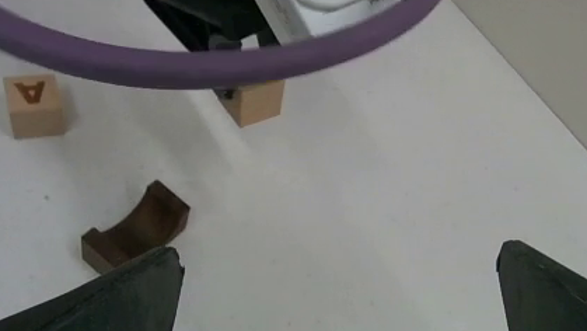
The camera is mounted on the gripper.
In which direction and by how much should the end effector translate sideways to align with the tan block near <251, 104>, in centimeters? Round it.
left by 6 cm

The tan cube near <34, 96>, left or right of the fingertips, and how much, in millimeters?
left by 201 mm

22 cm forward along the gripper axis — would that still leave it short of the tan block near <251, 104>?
no

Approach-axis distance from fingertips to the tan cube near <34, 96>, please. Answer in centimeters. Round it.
19 cm

